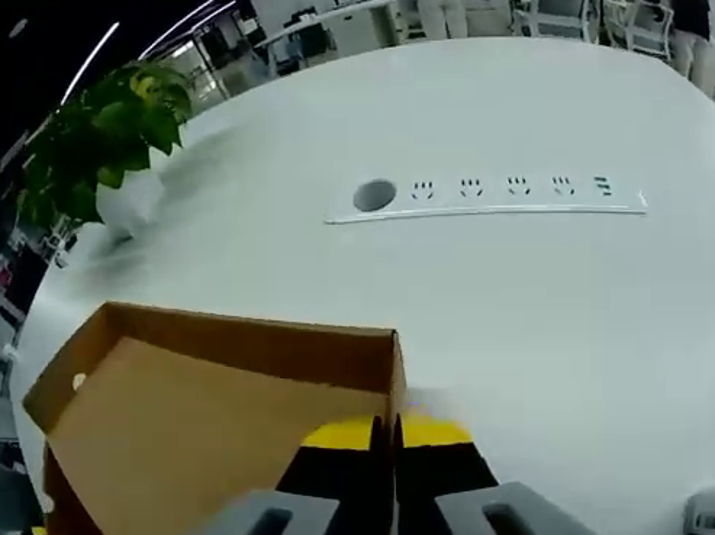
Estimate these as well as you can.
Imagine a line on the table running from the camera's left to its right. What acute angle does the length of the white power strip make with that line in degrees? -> 12°
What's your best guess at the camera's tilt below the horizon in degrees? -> 50°
